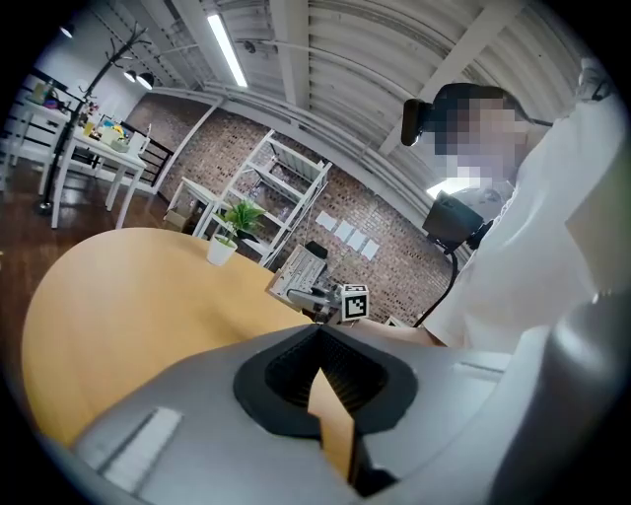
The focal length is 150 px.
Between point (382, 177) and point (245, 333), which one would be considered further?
point (382, 177)

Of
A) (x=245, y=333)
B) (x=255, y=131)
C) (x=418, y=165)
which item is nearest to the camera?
(x=245, y=333)

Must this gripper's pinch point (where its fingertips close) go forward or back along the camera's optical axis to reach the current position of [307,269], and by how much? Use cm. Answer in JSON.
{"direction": "forward", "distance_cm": 26.1}

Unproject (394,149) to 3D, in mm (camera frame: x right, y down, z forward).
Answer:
(1234, -1640, 1972)

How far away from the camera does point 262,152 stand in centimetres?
238.3

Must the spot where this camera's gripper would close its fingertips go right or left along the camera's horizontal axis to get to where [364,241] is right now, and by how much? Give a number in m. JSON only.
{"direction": "right", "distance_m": 0.802}

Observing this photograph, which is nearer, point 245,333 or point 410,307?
point 245,333

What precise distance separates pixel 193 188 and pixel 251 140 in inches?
57.81

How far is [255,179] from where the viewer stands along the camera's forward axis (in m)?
2.39

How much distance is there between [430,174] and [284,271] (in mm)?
2776

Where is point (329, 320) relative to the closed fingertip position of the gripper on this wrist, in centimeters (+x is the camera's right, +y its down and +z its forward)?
(1.8, 10.7, 21.2)

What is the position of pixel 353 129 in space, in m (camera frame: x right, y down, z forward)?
(0.615, -2.137, 2.155)

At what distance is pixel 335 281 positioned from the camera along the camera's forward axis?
260.5cm

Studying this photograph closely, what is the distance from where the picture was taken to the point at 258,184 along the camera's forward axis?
2383 mm

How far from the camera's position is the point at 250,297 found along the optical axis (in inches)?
20.24

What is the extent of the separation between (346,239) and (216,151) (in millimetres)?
3135

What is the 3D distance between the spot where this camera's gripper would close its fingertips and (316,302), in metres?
0.22

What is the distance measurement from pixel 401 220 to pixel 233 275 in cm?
283.0

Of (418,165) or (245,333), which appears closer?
(245,333)

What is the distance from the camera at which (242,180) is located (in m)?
2.38

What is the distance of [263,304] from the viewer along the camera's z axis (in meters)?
0.53

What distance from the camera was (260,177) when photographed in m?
2.22

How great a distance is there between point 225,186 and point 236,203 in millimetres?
423

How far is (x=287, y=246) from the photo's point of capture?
2.41 meters

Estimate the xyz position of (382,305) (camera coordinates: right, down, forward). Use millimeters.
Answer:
(1218, 1055, 2626)

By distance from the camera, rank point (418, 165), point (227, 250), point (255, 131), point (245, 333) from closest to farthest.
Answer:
1. point (245, 333)
2. point (227, 250)
3. point (418, 165)
4. point (255, 131)

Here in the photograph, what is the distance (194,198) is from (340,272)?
10.407 feet
